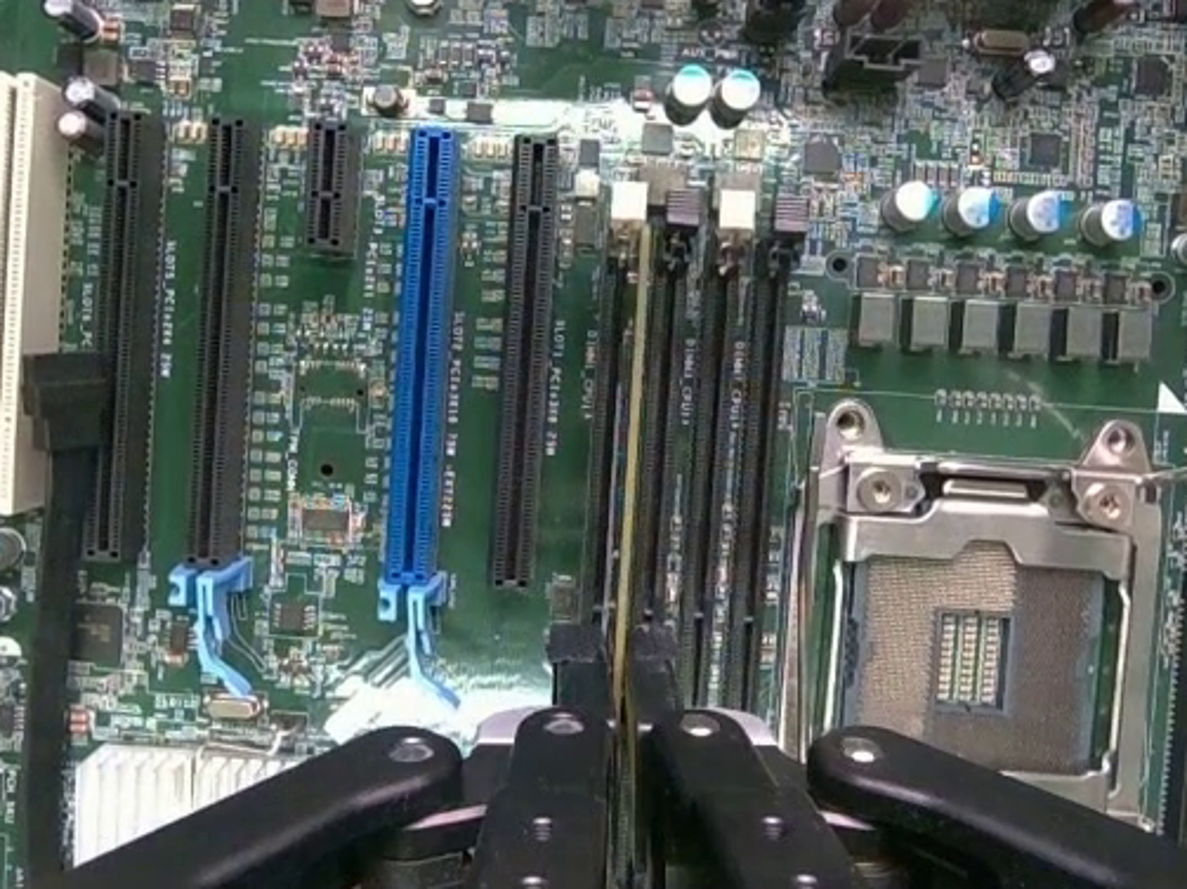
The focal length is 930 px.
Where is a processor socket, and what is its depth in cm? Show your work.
Position in the image: (987, 630)
Edges: (826, 598), (1156, 622)
Apparent size = sqrt((1156 - 826)**2 + (622 - 598)**2) = 331 px
Real size ~ 7.0 cm
Distance from the camera = focal length * real size / apparent size = 930 * 7.0 / 331 = 19.7 cm
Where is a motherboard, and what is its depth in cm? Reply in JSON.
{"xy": [359, 420], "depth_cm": 19.4}
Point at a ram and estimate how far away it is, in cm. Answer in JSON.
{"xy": [628, 479], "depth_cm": 18.3}
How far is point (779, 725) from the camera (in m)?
0.19
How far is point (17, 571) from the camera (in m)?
0.20
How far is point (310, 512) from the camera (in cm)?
19.4
